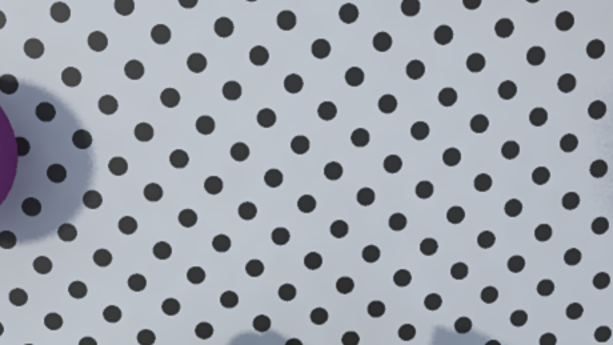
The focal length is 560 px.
Query: What depth would a depth sensor at the camera report for pixel (x=243, y=260)?
A. 27.4 centimetres
B. 14.3 centimetres
Result: B.
Query: What's the z-distance of pixel (x=588, y=71) from the camera?
A. 9.5 centimetres
B. 14.3 centimetres
Result: B.
Query: Estimate depth: pixel (x=327, y=237).
A. 4.0 centimetres
B. 2.1 centimetres
C. 7.6 centimetres
D. 14.4 centimetres
Result: D.
Query: How far does pixel (x=404, y=339) lie from the point of view of this shot?
A. 25.6 centimetres
B. 8.8 centimetres
C. 15.0 centimetres
D. 5.1 centimetres
Result: C.
